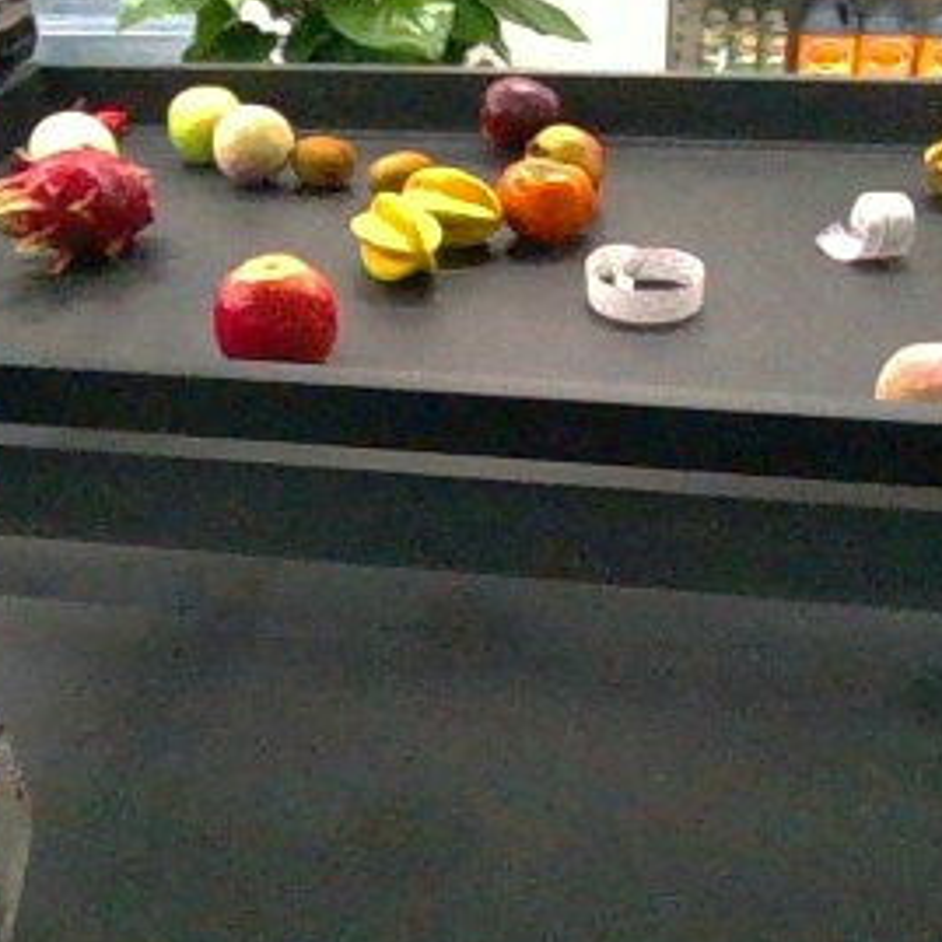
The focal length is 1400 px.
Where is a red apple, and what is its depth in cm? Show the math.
Position in the image: (278, 302)
Opposite edges: (215, 308), (337, 308)
Apparent size = 337 - 215 = 122 px
True size ~ 9.3 cm
Depth = focal length * true size / apparent size = 1400 * 9.3 / 122 = 106.7 cm
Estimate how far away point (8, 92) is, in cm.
154.2
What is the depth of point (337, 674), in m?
0.777
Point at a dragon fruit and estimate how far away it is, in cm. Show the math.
Position in the image: (82, 201)
Opposite edges: (22, 164), (129, 248)
Apparent size = sqrt((129 - 22)**2 + (248 - 164)**2) = 136 px
True size ~ 11.9 cm
Depth = focal length * true size / apparent size = 1400 * 11.9 / 136 = 122.5 cm
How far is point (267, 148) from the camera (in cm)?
141.9
